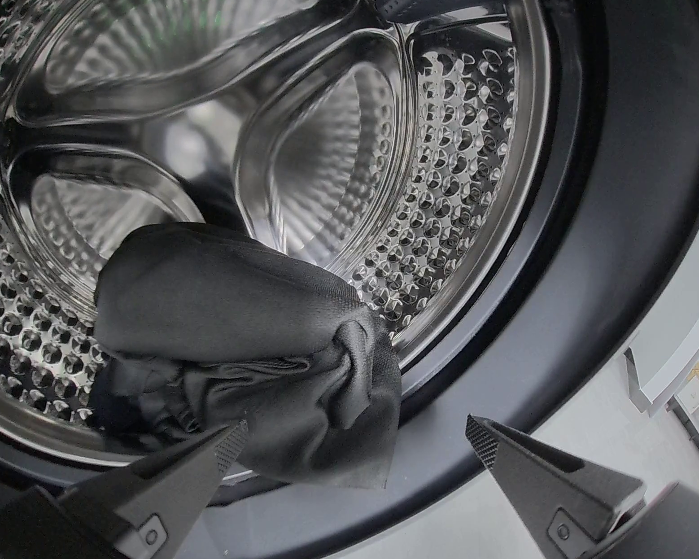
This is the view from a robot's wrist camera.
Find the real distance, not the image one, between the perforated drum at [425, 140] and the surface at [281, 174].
184 millimeters
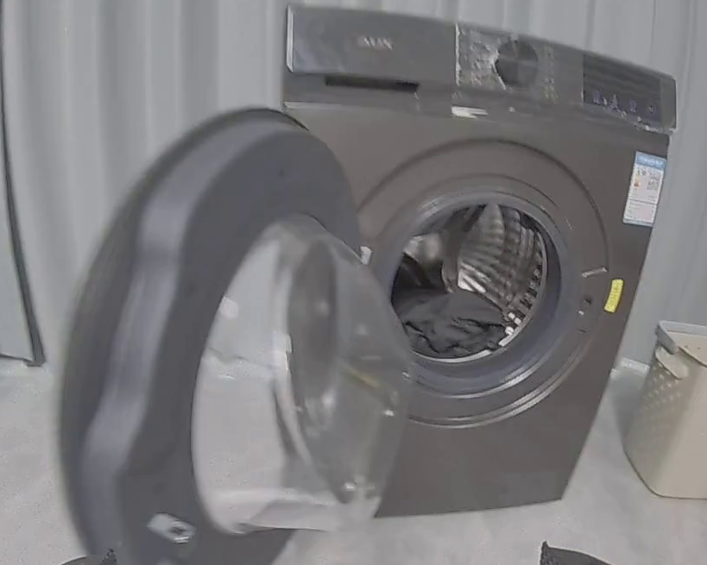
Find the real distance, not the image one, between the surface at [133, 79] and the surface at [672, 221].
1688 millimeters
